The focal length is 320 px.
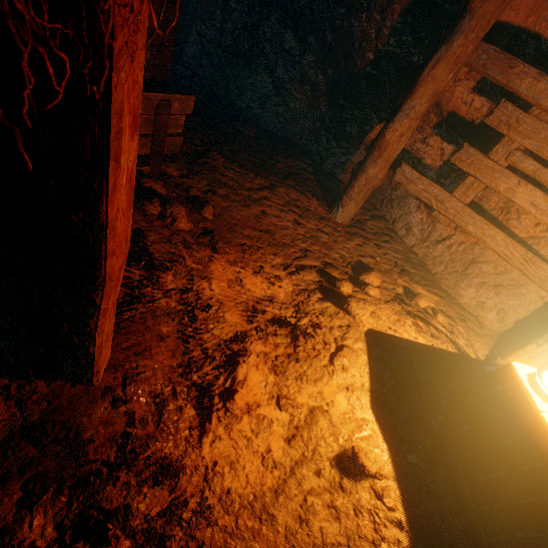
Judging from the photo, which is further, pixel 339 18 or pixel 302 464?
pixel 339 18

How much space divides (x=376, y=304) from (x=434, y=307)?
105cm

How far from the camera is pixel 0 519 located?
1.41m

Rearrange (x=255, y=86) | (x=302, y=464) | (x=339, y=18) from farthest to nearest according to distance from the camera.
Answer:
(x=255, y=86) → (x=339, y=18) → (x=302, y=464)

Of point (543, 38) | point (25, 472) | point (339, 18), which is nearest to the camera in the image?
point (25, 472)

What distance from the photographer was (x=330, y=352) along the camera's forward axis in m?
2.85

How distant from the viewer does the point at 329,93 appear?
214 inches

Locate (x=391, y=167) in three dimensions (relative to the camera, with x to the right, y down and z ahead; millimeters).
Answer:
(1843, -1676, 5291)

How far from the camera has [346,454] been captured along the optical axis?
2271mm

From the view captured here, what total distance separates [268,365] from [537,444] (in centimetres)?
178

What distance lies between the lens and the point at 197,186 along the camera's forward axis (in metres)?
3.86

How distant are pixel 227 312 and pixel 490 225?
3.37 meters

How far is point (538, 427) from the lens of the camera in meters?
2.07

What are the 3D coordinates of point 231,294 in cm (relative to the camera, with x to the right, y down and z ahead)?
(-41, 20, 306)

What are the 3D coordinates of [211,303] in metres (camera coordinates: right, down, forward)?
(-0.57, 0.27, 2.85)

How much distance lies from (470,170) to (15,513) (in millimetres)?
4988

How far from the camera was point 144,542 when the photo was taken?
160 centimetres

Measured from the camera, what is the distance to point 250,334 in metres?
2.73

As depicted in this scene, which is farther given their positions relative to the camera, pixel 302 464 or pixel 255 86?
pixel 255 86

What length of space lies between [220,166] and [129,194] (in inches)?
130

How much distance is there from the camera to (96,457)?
1.71 m

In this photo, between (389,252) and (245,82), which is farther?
(245,82)

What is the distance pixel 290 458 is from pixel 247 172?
138 inches
